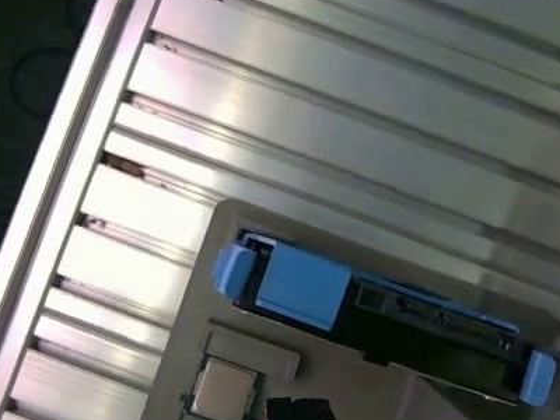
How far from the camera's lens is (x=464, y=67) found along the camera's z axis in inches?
13.69

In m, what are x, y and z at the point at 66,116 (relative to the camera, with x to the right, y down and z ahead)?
(-0.130, -0.057, 0.333)

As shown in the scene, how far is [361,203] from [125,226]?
0.474 ft

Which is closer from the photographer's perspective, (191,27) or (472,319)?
(472,319)

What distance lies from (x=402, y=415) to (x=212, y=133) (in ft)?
0.667

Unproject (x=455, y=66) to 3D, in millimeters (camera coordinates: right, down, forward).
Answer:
(108, -89, 348)

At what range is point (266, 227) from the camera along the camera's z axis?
32.4cm

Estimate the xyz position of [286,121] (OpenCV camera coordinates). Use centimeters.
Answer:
(0.4, -5.5, 34.2)

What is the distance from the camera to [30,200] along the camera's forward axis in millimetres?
330

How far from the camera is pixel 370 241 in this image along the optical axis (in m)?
0.339

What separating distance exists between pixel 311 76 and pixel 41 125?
3.205 feet

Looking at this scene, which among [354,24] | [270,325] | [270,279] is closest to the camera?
[270,279]

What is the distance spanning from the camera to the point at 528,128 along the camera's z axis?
348mm

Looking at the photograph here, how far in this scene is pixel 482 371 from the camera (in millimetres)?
184

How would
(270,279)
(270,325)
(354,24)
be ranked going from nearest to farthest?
1. (270,279)
2. (270,325)
3. (354,24)

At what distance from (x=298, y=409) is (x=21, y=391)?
0.800 ft

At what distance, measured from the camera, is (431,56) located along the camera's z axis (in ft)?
1.140

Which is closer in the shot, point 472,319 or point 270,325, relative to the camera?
point 472,319

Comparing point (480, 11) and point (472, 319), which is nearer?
point (472, 319)

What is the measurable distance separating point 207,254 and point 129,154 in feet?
0.256

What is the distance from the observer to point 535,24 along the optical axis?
35.1 centimetres

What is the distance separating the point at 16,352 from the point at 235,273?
22.1 centimetres

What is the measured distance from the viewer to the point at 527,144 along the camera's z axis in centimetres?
34.7
